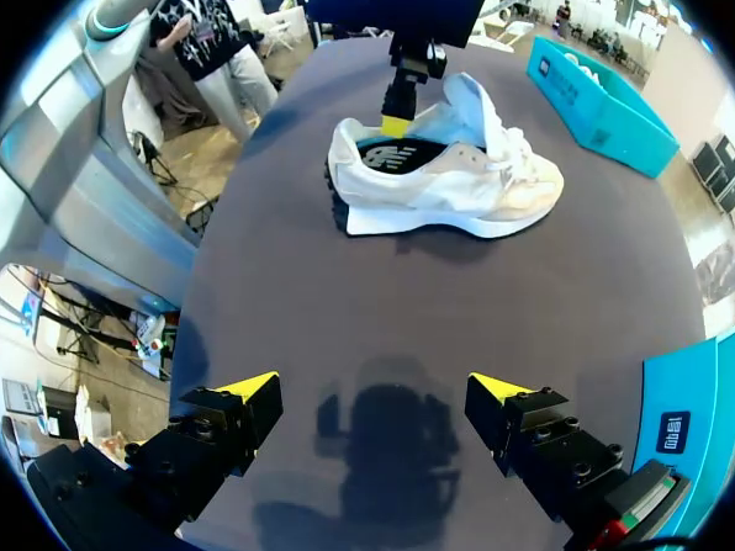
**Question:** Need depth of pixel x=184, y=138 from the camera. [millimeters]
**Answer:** Roughly 1938 mm.

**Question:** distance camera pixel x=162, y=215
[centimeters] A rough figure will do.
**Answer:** It's about 49 cm away.

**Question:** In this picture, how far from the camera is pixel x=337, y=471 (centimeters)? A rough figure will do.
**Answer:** It's roughly 20 cm from the lens.

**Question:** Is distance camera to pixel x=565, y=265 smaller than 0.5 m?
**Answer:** Yes

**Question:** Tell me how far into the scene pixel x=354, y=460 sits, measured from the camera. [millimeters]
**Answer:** It's roughly 206 mm from the lens.

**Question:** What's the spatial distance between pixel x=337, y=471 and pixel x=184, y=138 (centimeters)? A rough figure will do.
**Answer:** Roughly 306 cm.

